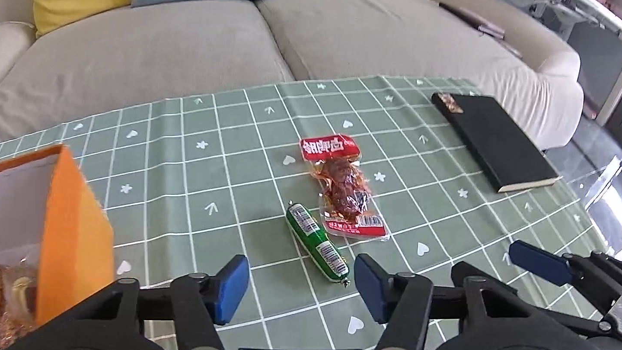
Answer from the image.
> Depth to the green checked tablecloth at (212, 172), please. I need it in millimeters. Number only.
343
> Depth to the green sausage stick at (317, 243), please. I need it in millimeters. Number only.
269
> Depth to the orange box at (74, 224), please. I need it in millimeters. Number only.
191
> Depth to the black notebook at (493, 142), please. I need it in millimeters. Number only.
405
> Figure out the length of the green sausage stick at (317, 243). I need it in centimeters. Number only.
8.4
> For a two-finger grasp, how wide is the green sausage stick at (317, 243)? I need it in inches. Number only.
0.9
